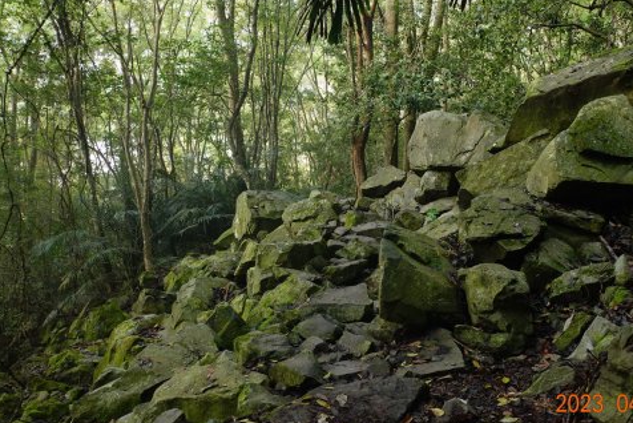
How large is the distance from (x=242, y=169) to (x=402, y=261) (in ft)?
24.3

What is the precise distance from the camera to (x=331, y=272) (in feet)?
21.2

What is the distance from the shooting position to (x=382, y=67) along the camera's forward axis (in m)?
9.92

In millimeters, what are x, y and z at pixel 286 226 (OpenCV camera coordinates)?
(-507, 257, 8596)

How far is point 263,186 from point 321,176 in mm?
6033

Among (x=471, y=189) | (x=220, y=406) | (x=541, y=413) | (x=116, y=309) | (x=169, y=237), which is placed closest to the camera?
(x=541, y=413)

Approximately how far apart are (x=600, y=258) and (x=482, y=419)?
7.24 ft

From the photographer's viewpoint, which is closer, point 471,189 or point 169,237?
point 471,189

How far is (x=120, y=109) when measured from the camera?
15.5 meters

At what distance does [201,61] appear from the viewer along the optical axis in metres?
12.5

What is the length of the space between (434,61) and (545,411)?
287 inches

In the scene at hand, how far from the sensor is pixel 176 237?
1218cm

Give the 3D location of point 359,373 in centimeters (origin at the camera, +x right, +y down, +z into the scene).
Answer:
(36, 132, 415)

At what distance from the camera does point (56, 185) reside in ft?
54.0

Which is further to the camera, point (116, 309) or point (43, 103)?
point (43, 103)

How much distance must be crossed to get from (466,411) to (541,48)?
1090cm

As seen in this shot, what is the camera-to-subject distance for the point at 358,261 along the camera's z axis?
644 cm

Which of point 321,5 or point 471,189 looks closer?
point 321,5

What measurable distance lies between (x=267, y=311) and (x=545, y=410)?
136 inches

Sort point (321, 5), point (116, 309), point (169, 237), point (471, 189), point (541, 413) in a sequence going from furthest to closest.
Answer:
point (169, 237) > point (116, 309) > point (471, 189) > point (541, 413) > point (321, 5)

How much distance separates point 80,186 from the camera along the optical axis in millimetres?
14046

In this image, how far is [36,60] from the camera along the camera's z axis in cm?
1150

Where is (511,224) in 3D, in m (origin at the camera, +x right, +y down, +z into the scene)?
(1.92, 0.12, 4.89)
